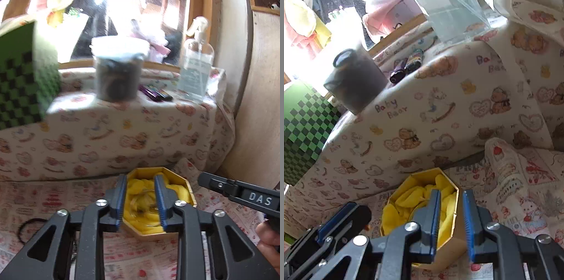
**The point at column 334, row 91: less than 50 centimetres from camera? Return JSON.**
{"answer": true}

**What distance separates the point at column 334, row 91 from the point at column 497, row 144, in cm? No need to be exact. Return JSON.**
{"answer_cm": 23}

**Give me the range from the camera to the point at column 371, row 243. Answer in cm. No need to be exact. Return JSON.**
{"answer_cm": 7}

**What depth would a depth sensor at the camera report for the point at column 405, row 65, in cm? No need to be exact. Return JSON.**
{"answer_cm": 21}

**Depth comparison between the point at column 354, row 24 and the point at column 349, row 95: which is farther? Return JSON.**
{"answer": "point at column 354, row 24"}

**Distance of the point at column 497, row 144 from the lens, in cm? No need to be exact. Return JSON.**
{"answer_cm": 19}

